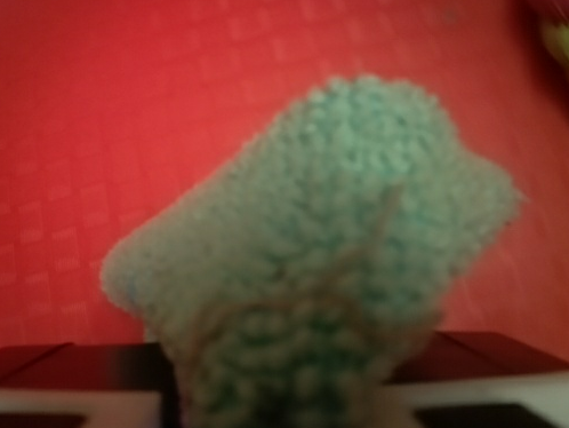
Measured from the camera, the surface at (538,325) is 7.6 cm away.
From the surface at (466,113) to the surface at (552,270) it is 3.6 cm.
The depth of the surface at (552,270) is 7.7 cm.
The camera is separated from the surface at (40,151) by 8.7 cm.
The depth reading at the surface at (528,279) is 7.7 cm.
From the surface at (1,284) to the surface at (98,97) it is 5.2 cm.
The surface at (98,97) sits 8.9 cm from the camera.
